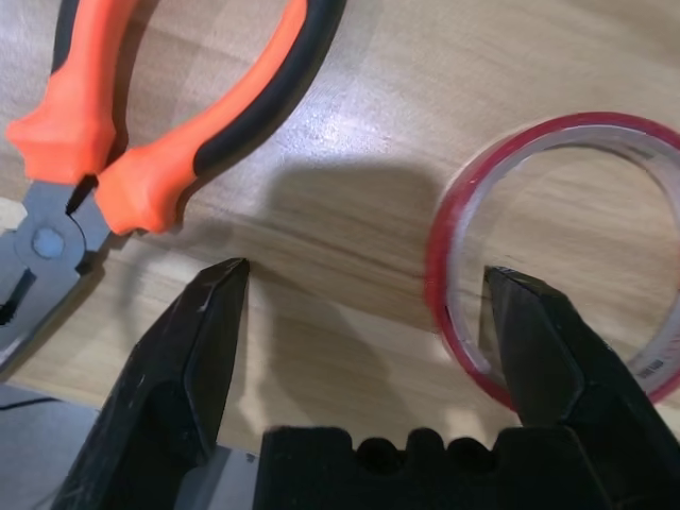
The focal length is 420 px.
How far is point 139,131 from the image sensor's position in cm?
12.4

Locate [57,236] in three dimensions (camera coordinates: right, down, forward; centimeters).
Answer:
(-7.4, -0.5, 11.4)

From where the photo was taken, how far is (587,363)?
0.079m

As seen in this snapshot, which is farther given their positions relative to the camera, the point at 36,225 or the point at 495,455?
the point at 36,225

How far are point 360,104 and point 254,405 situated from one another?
10.0cm

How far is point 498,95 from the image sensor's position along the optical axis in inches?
4.93

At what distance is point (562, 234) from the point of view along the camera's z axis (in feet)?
0.430

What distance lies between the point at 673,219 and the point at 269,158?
0.127m

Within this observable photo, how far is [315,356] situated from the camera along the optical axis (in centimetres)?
13.5

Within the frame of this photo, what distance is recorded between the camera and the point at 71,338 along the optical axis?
5.19 inches

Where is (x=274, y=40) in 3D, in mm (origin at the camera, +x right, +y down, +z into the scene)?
(-15, -57, 110)

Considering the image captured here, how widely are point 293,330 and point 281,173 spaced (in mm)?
49

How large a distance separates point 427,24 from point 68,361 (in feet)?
0.495

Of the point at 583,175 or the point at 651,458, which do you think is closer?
the point at 651,458

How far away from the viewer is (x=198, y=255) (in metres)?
0.130

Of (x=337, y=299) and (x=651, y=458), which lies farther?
(x=337, y=299)

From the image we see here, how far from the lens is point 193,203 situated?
12.8 cm
